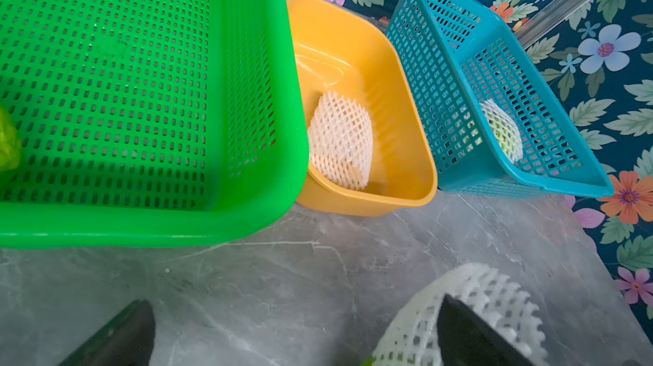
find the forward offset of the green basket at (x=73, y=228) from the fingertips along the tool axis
Around 2.9 centimetres forward.
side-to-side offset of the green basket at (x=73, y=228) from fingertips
Something like 9.1 centimetres to the left.
